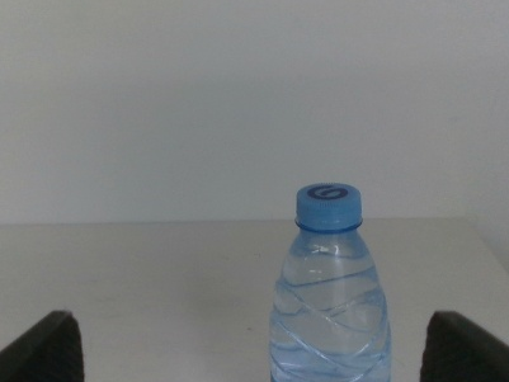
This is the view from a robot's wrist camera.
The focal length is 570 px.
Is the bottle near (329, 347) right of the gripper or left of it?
Right, that's it.
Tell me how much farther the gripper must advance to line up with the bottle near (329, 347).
Roughly 13.7 cm ahead of the tips.
